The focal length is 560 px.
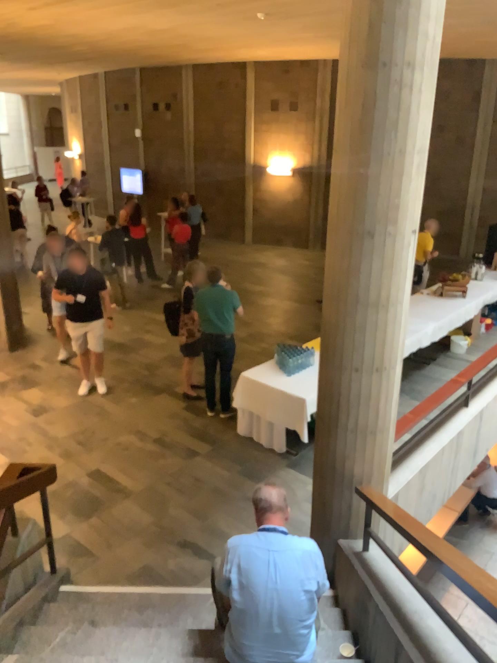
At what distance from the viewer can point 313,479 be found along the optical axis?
3811mm

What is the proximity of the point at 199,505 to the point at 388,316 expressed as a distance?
8.78 feet

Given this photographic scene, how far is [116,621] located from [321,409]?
5.92 ft

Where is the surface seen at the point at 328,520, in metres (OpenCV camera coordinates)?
(0.55, 1.34, 3.79)

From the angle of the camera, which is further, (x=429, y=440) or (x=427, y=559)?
(x=429, y=440)

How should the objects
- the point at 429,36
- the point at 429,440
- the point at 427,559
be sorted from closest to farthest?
1. the point at 427,559
2. the point at 429,36
3. the point at 429,440

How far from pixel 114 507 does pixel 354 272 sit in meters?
3.14

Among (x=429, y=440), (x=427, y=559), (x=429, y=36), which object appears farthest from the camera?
(x=429, y=440)

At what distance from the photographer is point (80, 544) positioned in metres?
4.41

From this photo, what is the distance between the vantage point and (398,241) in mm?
3234

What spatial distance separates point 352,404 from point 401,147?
1564 millimetres

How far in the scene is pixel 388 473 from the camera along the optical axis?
14.8ft

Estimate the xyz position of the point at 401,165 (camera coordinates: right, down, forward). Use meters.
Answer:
(0.85, -0.88, 3.08)

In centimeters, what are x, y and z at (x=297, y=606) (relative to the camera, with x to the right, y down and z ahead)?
(24, 133, 263)

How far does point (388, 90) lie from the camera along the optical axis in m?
2.91

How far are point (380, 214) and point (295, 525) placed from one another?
2.78 metres

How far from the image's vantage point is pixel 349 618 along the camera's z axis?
328 centimetres

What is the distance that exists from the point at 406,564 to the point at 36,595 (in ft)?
7.93

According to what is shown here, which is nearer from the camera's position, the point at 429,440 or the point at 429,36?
the point at 429,36

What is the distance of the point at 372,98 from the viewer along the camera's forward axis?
2916 millimetres

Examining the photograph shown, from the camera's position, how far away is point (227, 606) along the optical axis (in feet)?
10.0

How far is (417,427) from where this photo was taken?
15.5ft
